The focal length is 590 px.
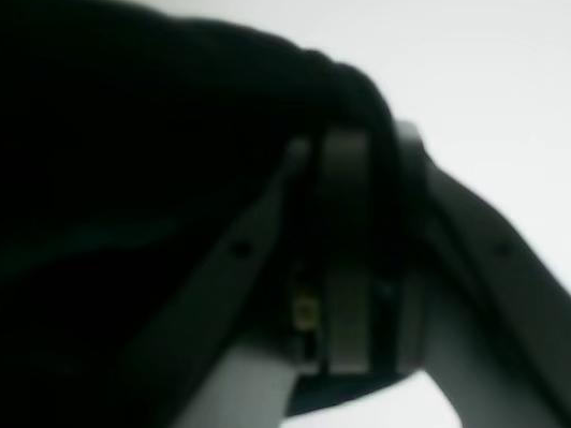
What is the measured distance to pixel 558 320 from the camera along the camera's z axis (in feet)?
0.216

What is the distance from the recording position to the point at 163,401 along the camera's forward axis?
2.42 inches

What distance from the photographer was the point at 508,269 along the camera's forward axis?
7.5cm

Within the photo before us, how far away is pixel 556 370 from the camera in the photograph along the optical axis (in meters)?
0.058
